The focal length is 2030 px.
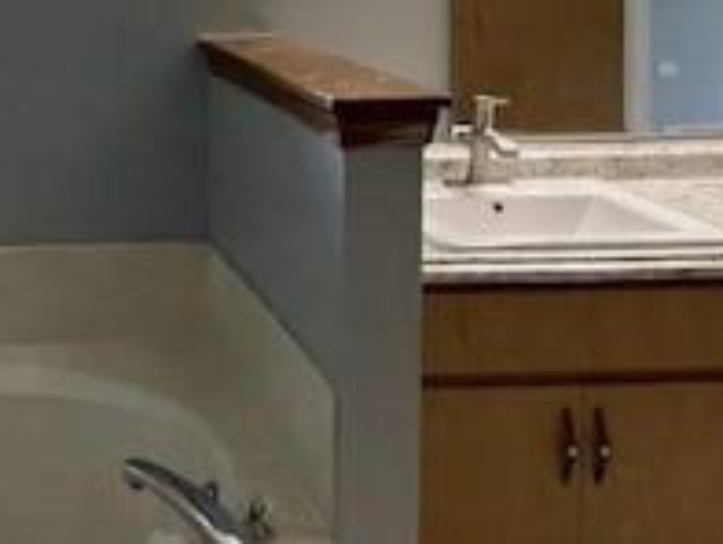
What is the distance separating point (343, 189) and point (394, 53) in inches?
45.2

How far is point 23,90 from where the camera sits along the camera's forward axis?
3679 millimetres

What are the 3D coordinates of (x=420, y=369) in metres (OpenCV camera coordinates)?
(0.08, 0.14, 2.86)

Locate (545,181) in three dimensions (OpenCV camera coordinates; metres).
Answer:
(0.34, -0.17, 3.79)

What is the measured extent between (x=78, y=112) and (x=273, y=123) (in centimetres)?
73

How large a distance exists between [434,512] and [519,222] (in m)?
0.68

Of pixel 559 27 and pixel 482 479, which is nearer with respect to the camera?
pixel 482 479

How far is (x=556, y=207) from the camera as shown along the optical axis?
3.66 m

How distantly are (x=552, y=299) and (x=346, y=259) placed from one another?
21.7 inches

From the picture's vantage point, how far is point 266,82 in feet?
9.95

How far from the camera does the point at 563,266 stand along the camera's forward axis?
314 centimetres

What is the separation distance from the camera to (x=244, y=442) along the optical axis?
3127 mm

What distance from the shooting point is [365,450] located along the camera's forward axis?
108 inches

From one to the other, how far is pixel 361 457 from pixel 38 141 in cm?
123

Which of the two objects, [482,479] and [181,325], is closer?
[482,479]

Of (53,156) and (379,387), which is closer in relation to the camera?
(379,387)

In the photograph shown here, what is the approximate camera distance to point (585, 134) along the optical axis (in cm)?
386

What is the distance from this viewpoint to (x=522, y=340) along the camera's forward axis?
314 centimetres

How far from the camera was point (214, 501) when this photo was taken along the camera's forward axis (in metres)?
2.65

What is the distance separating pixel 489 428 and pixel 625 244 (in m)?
0.36

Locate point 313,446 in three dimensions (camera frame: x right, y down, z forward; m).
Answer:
(-0.07, 0.25, 2.88)
